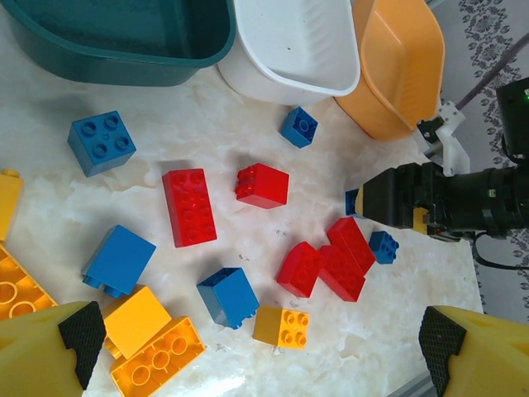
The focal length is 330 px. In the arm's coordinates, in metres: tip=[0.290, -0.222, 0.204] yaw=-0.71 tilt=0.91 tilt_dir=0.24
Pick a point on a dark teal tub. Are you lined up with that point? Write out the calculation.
Dark teal tub: at (105, 41)
Spot straight below the gripper: (118, 296)
Error right in the image ≈ -0.028 m
Error up in the image ≈ 0.206 m
Image right, in the arm's axes = (cos(yaw), sin(yaw)) = (cos(-0.71), sin(-0.71)) = (0.758, -0.652)
Image up, in the arm's axes = (-sin(yaw), cos(yaw)) = (0.652, 0.758)
Move = error right × image right + error up × image up = -0.028 × (0.758, -0.652) + 0.206 × (0.652, 0.758) = (0.113, 0.174) m
New position = tip + move = (0.290, -0.222) + (0.113, 0.174) = (0.403, -0.048) m
Length of the move = √(0.113² + 0.174²) = 0.207 m
Lined up (within 0.02 m)? 0.207 ≥ 0.02, so no
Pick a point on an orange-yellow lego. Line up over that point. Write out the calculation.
Orange-yellow lego: at (138, 375)
Spot straight below the gripper: (118, 296)
Error right in the image ≈ 0.021 m
Error up in the image ≈ -0.054 m
Image right, in the arm's axes = (cos(yaw), sin(yaw)) = (cos(-0.71), sin(-0.71)) = (0.758, -0.652)
Image up, in the arm's axes = (-sin(yaw), cos(yaw)) = (0.652, 0.758)
Move = error right × image right + error up × image up = 0.021 × (0.758, -0.652) + (-0.054) × (0.652, 0.758) = (-0.019, -0.055) m
New position = tip + move = (0.290, -0.222) + (-0.019, -0.055) = (0.271, -0.277) m
Length of the move = √((-0.019)² + (-0.055)²) = 0.058 m
Lined up to begin with (within 0.02 m)? 0.058 ≥ 0.02, so no
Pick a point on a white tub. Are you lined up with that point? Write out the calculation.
White tub: at (293, 55)
Spot straight below the gripper: (118, 296)
Error right in the image ≈ 0.177 m
Error up in the image ≈ 0.282 m
Image right, in the arm's axes = (cos(yaw), sin(yaw)) = (cos(-0.71), sin(-0.71)) = (0.758, -0.652)
Image up, in the arm's axes = (-sin(yaw), cos(yaw)) = (0.652, 0.758)
Move = error right × image right + error up × image up = 0.177 × (0.758, -0.652) + 0.282 × (0.652, 0.758) = (0.318, 0.098) m
New position = tip + move = (0.290, -0.222) + (0.318, 0.098) = (0.608, -0.124) m
Length of the move = √(0.318² + 0.098²) = 0.333 m
Lined up (within 0.02 m)? 0.333 ≥ 0.02, so no
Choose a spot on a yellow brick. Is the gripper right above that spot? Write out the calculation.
Yellow brick: at (279, 327)
Spot straight below the gripper: (118, 296)
Error right in the image ≈ 0.133 m
Error up in the image ≈ -0.027 m
Image right, in the arm's axes = (cos(yaw), sin(yaw)) = (cos(-0.71), sin(-0.71)) = (0.758, -0.652)
Image up, in the arm's axes = (-sin(yaw), cos(yaw)) = (0.652, 0.758)
Move = error right × image right + error up × image up = 0.133 × (0.758, -0.652) + (-0.027) × (0.652, 0.758) = (0.083, -0.107) m
New position = tip + move = (0.290, -0.222) + (0.083, -0.107) = (0.373, -0.329) m
Length of the move = √(0.083² + (-0.107)²) = 0.135 m
Lined up (within 0.02 m)? 0.135 ≥ 0.02, so no
